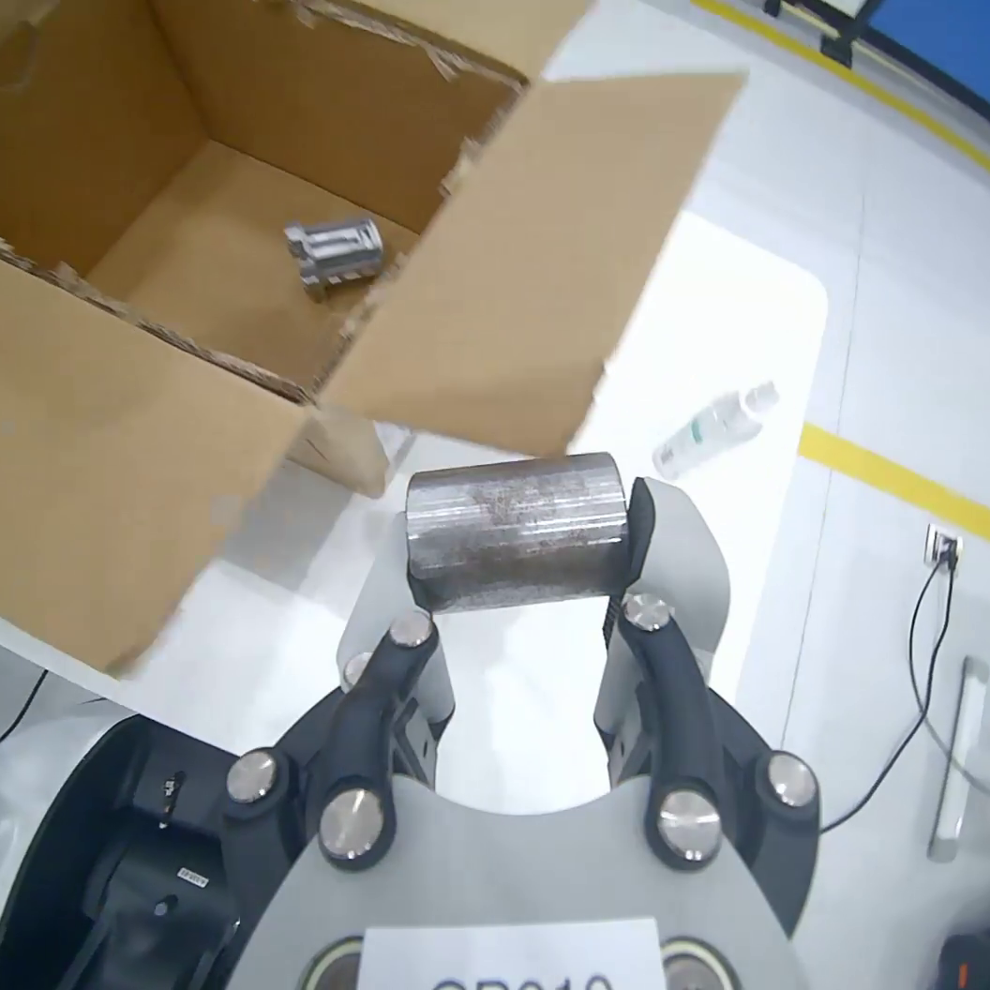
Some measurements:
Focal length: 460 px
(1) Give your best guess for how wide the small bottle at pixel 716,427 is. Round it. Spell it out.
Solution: three centimetres
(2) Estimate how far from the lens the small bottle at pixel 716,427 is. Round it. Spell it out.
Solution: thirty-one centimetres
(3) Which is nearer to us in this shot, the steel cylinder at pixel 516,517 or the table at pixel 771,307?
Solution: the steel cylinder
